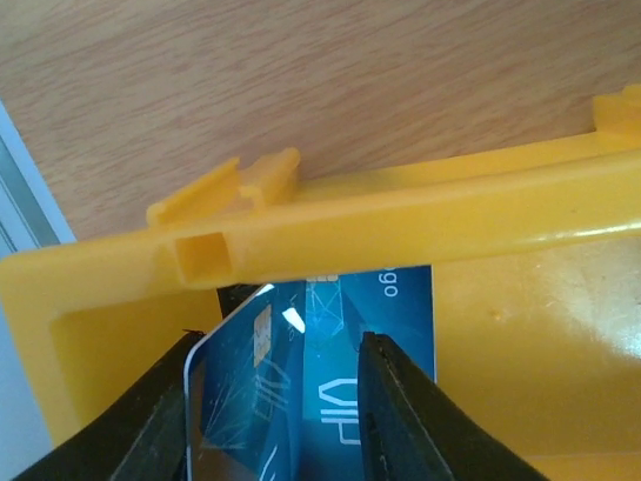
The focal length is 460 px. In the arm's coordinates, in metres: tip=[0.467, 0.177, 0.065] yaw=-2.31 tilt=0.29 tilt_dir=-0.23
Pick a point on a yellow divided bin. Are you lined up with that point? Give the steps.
Yellow divided bin: pixel (539, 240)
Going straight down, the gripper lands at: (301, 304)
Error right in the picture ≈ 0.036 m
Error up in the picture ≈ 0.035 m
Picture right, in the arm's axes = (cos(yaw), sin(yaw)) = (cos(-2.31), sin(-2.31)) = (-0.674, -0.739)
Picture up, in the arm's axes = (-sin(yaw), cos(yaw)) = (0.739, -0.674)
Move = error right × picture right + error up × picture up = 0.036 × (-0.674, -0.739) + 0.035 × (0.739, -0.674) = (0.002, -0.050) m
Goal = tip + move = (0.467, 0.177) + (0.002, -0.050) = (0.469, 0.127) m
Length of the move = √(0.002² + (-0.050)²) = 0.050 m
Lined up (within 0.02 m)? 0.050 ≥ 0.02, so no
